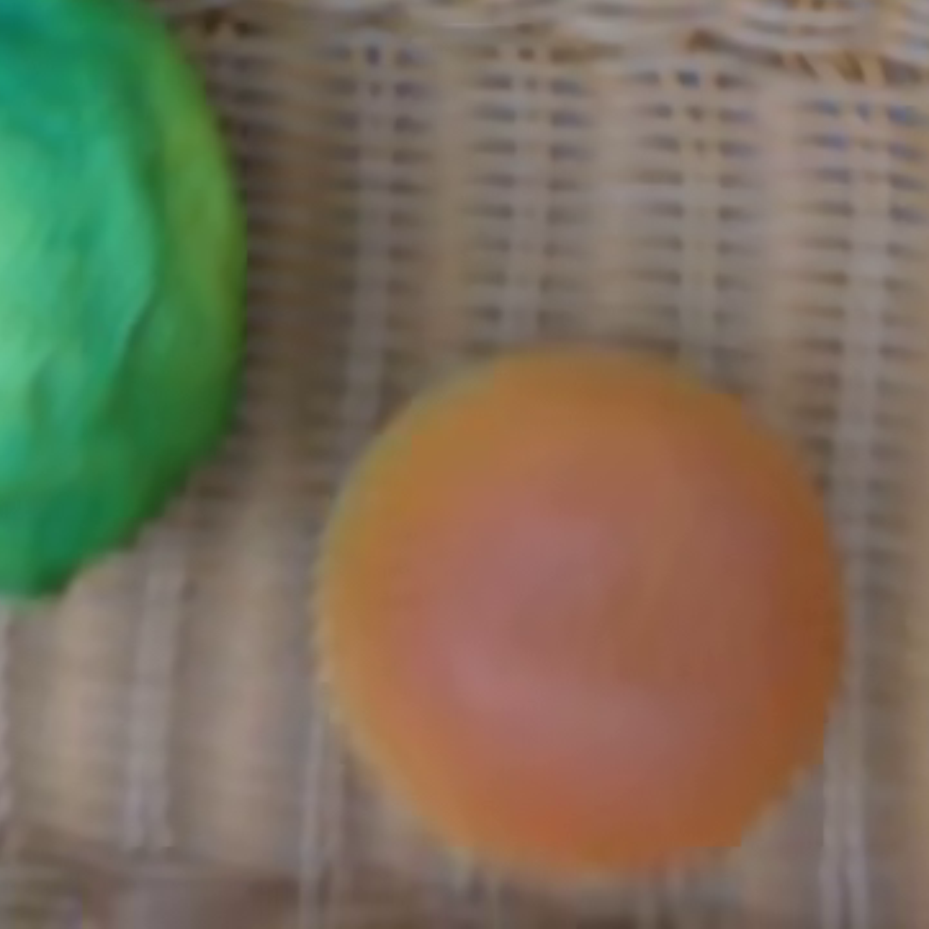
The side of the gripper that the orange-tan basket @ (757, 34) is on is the right.
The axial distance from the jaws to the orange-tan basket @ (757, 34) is 137 mm.
